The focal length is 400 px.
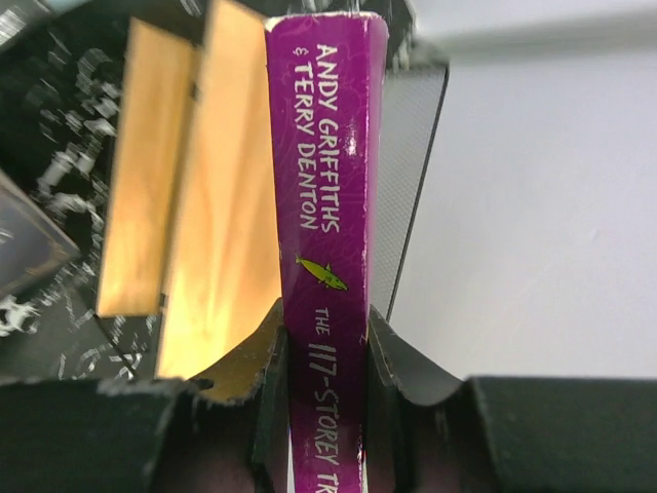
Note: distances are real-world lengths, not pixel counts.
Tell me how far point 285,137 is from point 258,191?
23.4 cm

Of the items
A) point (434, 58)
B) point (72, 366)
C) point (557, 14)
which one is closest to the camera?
point (72, 366)

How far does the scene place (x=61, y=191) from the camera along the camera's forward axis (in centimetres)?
36.9

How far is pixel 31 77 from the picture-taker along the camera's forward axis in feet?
1.093

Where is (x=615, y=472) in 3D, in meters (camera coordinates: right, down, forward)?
(0.021, 0.016, 0.029)

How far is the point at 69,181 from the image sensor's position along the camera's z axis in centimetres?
37.1

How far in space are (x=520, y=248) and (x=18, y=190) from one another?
18.44 inches

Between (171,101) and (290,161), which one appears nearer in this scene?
(290,161)

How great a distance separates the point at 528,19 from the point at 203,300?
54.4 centimetres

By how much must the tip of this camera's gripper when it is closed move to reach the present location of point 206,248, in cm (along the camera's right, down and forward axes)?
(-9.2, -2.2, 15.0)

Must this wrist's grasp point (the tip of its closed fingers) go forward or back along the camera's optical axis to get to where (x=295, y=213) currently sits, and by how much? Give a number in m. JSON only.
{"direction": "back", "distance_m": 0.056}

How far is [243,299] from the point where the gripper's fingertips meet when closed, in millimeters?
198

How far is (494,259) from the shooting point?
44.4 centimetres

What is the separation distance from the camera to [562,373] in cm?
36.6

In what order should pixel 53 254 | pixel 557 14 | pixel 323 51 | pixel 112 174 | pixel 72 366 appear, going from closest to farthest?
pixel 323 51, pixel 53 254, pixel 112 174, pixel 72 366, pixel 557 14

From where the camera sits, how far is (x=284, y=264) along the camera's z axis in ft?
0.322

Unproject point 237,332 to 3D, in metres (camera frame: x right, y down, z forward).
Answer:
(-0.079, 0.068, 0.334)

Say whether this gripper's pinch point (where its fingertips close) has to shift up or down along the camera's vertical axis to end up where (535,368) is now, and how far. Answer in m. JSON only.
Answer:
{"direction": "down", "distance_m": 0.092}

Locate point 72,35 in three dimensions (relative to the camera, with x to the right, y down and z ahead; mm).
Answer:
(-225, -186, 343)

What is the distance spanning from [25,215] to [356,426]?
35.3 centimetres

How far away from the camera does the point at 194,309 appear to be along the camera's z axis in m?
0.305

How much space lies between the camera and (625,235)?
1.238 feet

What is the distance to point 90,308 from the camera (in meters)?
0.413

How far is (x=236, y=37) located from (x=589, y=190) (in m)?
0.370

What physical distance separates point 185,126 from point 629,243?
449 millimetres

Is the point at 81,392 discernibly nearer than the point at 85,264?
Yes

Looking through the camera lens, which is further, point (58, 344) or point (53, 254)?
point (58, 344)
